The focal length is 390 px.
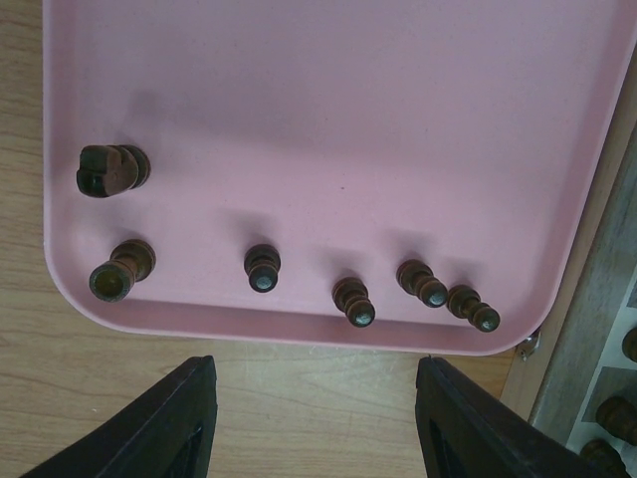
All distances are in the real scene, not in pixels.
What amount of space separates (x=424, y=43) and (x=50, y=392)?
0.222m

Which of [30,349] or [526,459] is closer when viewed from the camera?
[526,459]

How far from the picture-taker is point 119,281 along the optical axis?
13.3cm

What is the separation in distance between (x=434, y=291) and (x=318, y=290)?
0.167ft

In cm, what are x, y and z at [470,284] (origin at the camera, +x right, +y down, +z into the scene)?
(7.5, 2.1, 18.7)

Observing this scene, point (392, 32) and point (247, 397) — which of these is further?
point (247, 397)

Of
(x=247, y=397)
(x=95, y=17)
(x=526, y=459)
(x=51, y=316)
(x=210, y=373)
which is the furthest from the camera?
(x=247, y=397)

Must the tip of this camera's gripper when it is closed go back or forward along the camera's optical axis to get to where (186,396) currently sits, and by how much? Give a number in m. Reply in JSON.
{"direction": "back", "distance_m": 0.020}

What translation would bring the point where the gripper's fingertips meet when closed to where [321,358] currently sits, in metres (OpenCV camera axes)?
(0.003, 0.022, 0.094)

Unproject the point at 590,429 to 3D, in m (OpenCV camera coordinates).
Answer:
(0.137, 0.094, 0.192)

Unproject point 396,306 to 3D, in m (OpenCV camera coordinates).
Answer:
(0.039, 0.031, 0.185)

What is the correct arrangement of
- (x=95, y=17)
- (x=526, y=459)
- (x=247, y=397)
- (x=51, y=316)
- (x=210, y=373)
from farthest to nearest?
(x=247, y=397)
(x=51, y=316)
(x=95, y=17)
(x=210, y=373)
(x=526, y=459)

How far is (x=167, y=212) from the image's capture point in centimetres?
15.9

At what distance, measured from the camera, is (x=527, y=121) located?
0.171 m

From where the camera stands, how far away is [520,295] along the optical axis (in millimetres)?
192

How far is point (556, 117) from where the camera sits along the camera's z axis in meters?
0.172

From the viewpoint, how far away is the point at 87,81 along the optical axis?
143 millimetres

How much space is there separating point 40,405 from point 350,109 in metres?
0.190

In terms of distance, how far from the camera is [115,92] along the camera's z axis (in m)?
0.146

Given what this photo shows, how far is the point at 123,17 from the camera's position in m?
0.140

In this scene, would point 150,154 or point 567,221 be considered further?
point 567,221

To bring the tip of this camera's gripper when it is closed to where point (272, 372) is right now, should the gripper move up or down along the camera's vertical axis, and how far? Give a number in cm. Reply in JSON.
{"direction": "down", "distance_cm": 2.9}

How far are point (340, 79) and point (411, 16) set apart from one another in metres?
0.037

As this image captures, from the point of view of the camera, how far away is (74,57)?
5.48 inches

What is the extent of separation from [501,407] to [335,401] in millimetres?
142

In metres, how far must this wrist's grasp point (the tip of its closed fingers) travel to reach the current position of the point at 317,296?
0.083
